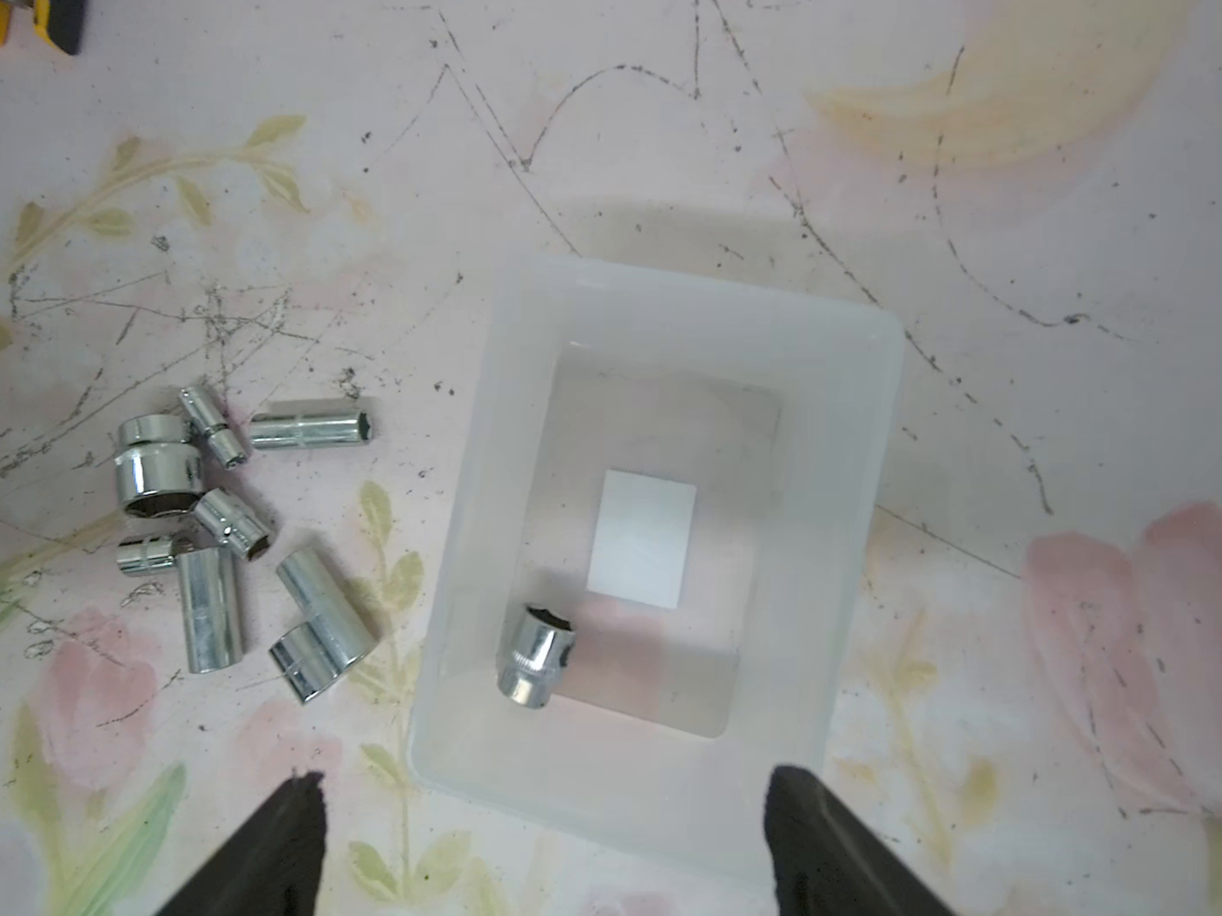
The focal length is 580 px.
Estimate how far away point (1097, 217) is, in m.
0.210
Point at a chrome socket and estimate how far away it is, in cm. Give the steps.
Pixel: (209, 420)
Edges: (185, 387), (238, 464)
Size in the image = sqrt((238 - 185)^2 + (464 - 387)^2) = 93 px
Actual size ≈ 3.9 cm
Depth = focal length * actual size / size in the image = 580 * 3.9 / 93 = 24.3 cm
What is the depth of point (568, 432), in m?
0.234
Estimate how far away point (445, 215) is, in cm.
24.5
